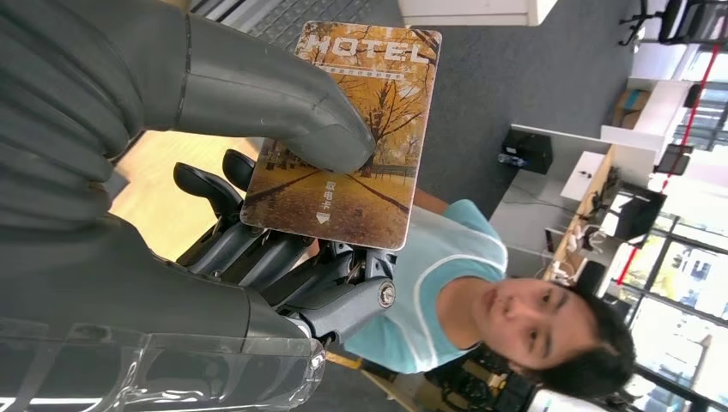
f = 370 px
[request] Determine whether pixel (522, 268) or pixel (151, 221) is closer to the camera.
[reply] pixel (151, 221)
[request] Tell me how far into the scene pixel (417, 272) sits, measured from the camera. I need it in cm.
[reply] 75.3
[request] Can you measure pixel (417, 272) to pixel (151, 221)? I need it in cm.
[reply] 48.9
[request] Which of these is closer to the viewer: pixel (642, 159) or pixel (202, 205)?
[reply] pixel (202, 205)
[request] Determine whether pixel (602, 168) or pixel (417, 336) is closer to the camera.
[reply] pixel (417, 336)
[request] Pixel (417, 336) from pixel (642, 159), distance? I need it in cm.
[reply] 234.7
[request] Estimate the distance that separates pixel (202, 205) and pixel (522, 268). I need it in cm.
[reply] 220.0
